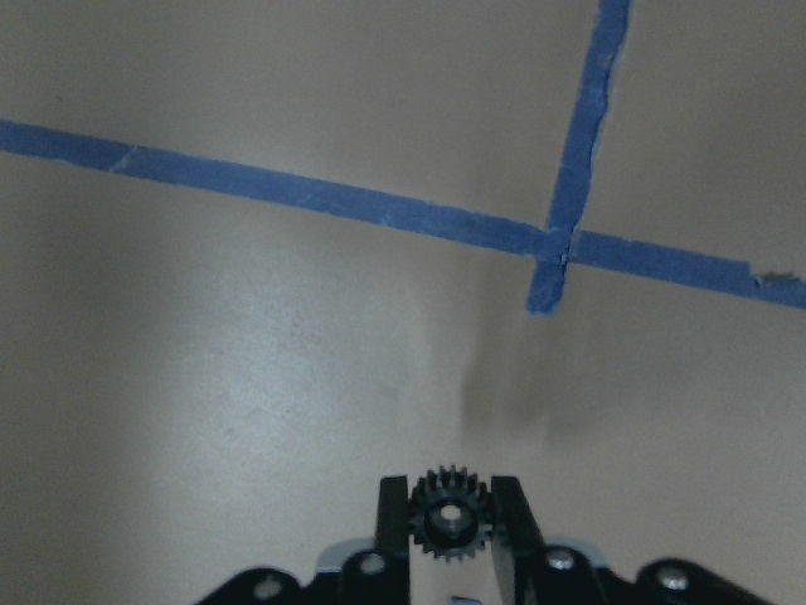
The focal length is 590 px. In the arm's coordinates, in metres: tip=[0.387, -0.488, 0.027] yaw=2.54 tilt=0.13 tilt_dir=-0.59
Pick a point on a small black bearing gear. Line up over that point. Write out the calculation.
Small black bearing gear: at (448, 504)
Where the gripper would land: (448, 513)
Offset right in the image ≈ 0.001 m
Offset up in the image ≈ 0.006 m
Image right, in the arm's axes = (cos(yaw), sin(yaw)) = (cos(2.54), sin(2.54)) = (-0.824, 0.566)
Image up, in the arm's axes = (-sin(yaw), cos(yaw)) = (-0.566, -0.824)
Move = offset right × image right + offset up × image up = 0.001 × (-0.824, 0.566) + 0.006 × (-0.566, -0.824) = (-0.004, -0.004) m
New position = tip + move = (0.387, -0.488) + (-0.004, -0.004) = (0.383, -0.492) m
Distance to move = √((-0.004)² + (-0.004)²) = 0.006 m
Already lined up (within 0.02 m)? 0.006 < 0.02, so yes
